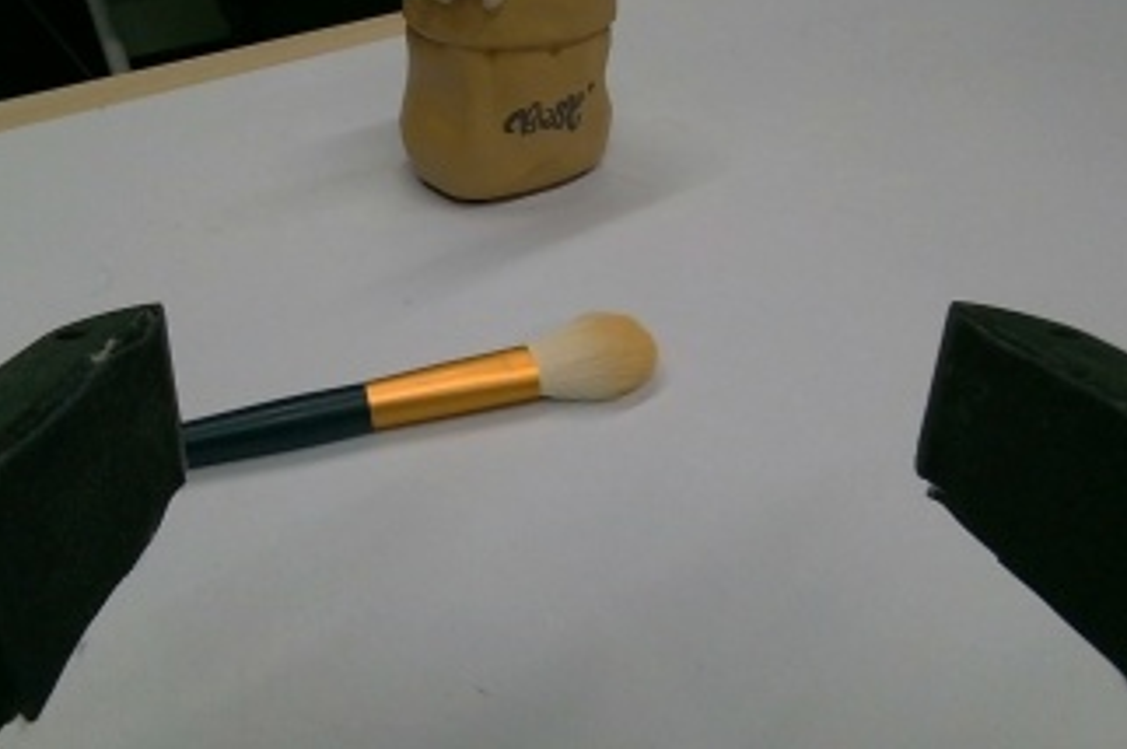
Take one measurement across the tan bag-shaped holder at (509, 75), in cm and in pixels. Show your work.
True span ≈ 7.2 cm
Opposite edges: (408, 69), (604, 74)
Span in the image = √((604 − 408)² + (74 − 69)²) = 196 px
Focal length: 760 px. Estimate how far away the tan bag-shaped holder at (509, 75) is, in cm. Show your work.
Depth = focal length × true span / span in the image = 760 × 7.2 / 196 = 27.9 cm
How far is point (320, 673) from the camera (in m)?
0.147
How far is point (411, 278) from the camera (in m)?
0.250
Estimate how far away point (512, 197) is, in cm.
29.1
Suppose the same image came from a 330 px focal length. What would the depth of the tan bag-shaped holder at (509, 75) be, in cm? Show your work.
Depth = focal length × true span / span in the image = 330 × 7.2 / 196 = 12.1 cm
